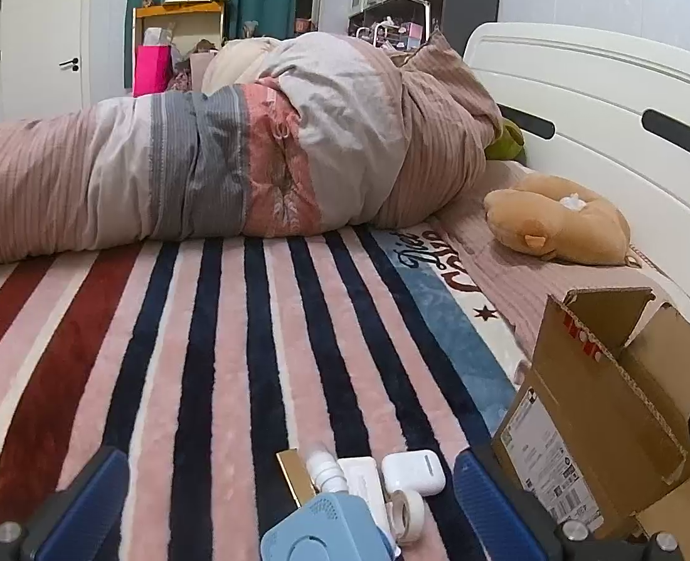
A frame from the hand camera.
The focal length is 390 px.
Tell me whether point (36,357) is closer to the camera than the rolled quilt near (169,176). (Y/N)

Y.

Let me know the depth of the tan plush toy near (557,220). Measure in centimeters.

About 52.9 cm.

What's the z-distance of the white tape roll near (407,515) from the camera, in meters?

About 0.232 m.

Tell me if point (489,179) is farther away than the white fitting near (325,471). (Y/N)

Y.

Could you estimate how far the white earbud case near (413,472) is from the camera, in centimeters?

About 28.4 cm.

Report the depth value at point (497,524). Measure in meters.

About 0.077 m.

